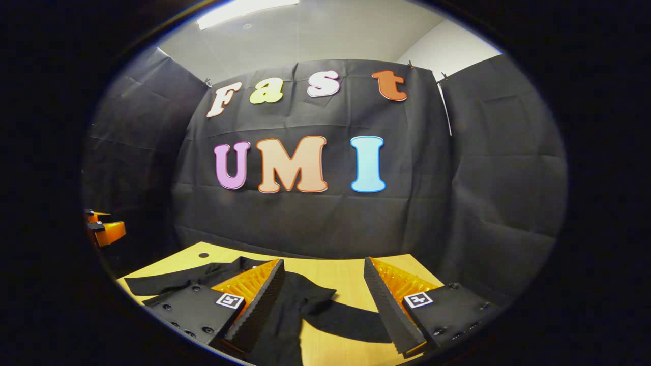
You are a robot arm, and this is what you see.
The spot at 299,204 lies at a distance from the table at 351,284 of about 47.8 cm.
Comparing the table at 351,284 with the short sleeve at 315,297, the object at greater depth is the table.
The range from the camera to the spot at 251,204 is 83.2 cm.
The 3D distance between the short sleeve at 315,297 and the spot at 251,204 comes to 63.7 cm.
Of the spot at 437,138 and the spot at 258,105, the one farther from the camera is the spot at 258,105.
A string stretched from the spot at 300,118 to the spot at 258,105 would measure 31.4 cm.
The camera is separated from the spot at 387,243 by 73.4 cm.
